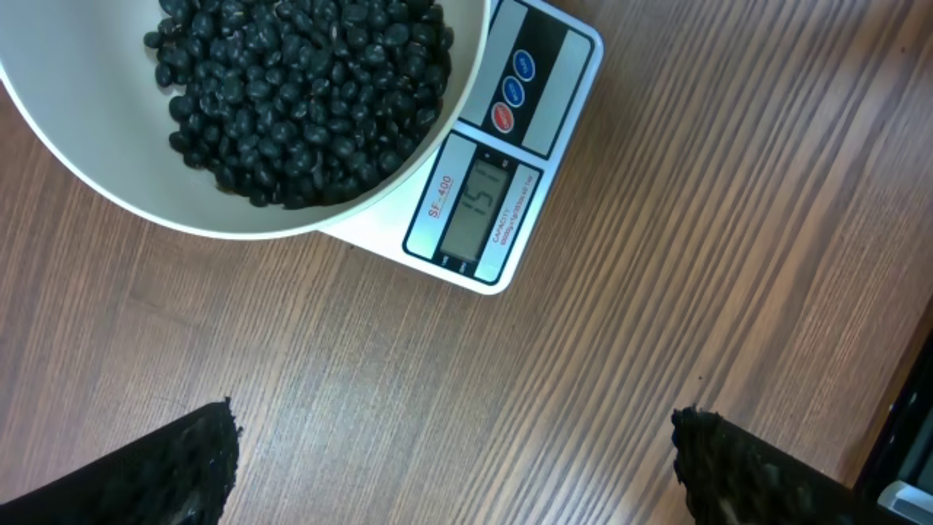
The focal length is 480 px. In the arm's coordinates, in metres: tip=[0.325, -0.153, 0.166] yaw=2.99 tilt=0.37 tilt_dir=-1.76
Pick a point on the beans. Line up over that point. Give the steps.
Beans: at (299, 88)
Going straight down, the gripper lands at: (460, 294)
Error right in the picture ≈ -0.070 m
Error up in the picture ≈ 0.098 m
Picture right, in the arm's axes = (cos(yaw), sin(yaw)) = (cos(2.99), sin(2.99)) = (-0.989, 0.151)
Picture up, in the arm's axes = (-sin(yaw), cos(yaw)) = (-0.151, -0.989)
Move = error right * picture right + error up * picture up = -0.070 * (-0.989, 0.151) + 0.098 * (-0.151, -0.989) = (0.054, -0.107) m
Goal = tip + move = (0.325, -0.153) + (0.054, -0.107) = (0.379, -0.260) m
Length of the move = sqrt(0.054^2 + (-0.107)^2) = 0.120 m
Lined up before moving (within 0.02 m)? 0.120 >= 0.02, so no
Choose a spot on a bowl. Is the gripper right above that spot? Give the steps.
Bowl: at (220, 219)
Going straight down, the gripper lands at: (460, 294)
Error right in the picture ≈ -0.091 m
Error up in the picture ≈ 0.042 m
Picture right, in the arm's axes = (cos(yaw), sin(yaw)) = (cos(2.99), sin(2.99)) = (-0.989, 0.151)
Picture up, in the arm's axes = (-sin(yaw), cos(yaw)) = (-0.151, -0.989)
Move = error right * picture right + error up * picture up = -0.091 * (-0.989, 0.151) + 0.042 * (-0.151, -0.989) = (0.084, -0.055) m
Goal = tip + move = (0.325, -0.153) + (0.084, -0.055) = (0.409, -0.208) m
Length of the move = sqrt(0.084^2 + (-0.055)^2) = 0.100 m
Lined up (within 0.02 m)? 0.100 >= 0.02, so no
